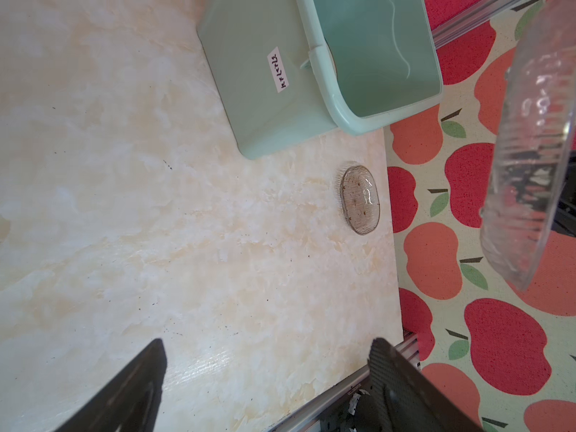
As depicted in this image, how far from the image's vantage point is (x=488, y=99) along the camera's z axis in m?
0.59

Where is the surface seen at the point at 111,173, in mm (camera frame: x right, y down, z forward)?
(-197, -44, 252)

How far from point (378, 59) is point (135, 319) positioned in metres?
0.57

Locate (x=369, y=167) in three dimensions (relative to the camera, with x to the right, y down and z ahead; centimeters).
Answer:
(20.4, -11.7, 63.5)

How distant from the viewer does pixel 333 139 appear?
1.777 ft

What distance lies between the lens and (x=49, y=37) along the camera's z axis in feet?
0.74

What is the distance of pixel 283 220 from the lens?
416 millimetres

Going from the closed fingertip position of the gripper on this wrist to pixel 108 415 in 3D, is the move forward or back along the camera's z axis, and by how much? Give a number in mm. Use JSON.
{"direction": "back", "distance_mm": 36}

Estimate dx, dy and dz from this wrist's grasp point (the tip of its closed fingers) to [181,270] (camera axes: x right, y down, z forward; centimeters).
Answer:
(-12.5, 1.4, 19.9)

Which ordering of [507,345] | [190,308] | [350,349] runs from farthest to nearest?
[507,345] → [350,349] → [190,308]

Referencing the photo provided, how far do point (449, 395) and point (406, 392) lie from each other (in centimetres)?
78.9

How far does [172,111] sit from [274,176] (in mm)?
180

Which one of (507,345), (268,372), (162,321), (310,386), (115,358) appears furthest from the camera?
(507,345)

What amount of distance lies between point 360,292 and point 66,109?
0.56 m

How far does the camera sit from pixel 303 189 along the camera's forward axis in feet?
1.51

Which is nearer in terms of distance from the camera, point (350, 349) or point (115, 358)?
point (115, 358)

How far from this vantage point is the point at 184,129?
1.028 ft

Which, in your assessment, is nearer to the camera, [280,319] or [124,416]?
[124,416]

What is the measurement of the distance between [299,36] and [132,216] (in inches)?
9.77

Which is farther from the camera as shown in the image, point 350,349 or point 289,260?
point 350,349

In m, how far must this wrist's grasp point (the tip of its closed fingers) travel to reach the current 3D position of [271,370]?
0.32

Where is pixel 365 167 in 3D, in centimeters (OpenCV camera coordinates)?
(18.2, -11.0, 59.7)

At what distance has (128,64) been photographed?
0.898ft

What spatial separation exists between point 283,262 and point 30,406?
12.29 inches

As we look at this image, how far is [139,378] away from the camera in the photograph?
0.07m

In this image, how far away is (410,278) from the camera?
0.72m

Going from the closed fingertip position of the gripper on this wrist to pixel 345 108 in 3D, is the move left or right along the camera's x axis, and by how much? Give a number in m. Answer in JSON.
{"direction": "right", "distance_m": 0.060}
